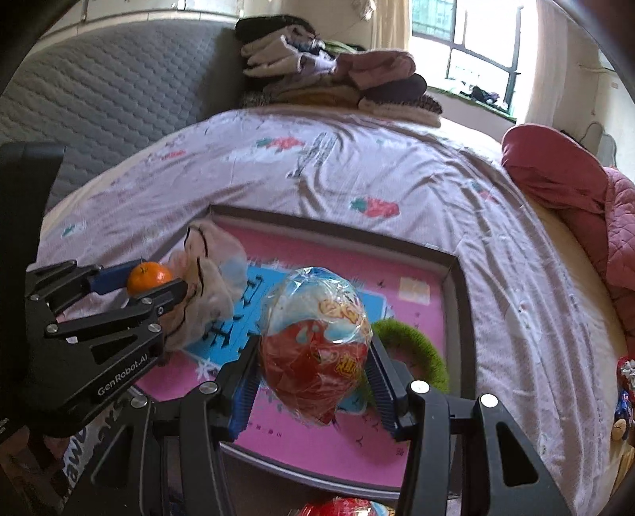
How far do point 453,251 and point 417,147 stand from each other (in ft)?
1.264

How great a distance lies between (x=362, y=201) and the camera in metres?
0.342

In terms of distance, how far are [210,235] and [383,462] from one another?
0.711ft

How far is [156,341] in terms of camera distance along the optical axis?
0.316 ft

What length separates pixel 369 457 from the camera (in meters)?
0.126

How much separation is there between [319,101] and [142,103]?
773 millimetres

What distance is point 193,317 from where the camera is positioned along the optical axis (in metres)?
0.158

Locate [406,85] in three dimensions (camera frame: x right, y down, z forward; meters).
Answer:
(0.394, -0.830, 0.749)

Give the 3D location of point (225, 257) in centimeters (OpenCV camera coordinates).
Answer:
(-7.0, -1.6, 18.1)

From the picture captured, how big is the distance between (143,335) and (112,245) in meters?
0.271

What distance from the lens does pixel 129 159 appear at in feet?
1.680

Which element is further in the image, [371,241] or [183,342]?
[371,241]

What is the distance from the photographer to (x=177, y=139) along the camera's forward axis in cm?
54.9

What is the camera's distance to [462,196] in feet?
1.227

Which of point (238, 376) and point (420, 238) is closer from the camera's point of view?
point (238, 376)

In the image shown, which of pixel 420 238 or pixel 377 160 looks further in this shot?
pixel 377 160

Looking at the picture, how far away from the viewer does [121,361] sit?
0.237ft

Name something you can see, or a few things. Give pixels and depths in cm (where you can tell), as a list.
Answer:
- plastic-wrapped toy egg (317, 341): 8.8 cm
- fuzzy green ring (417, 349)
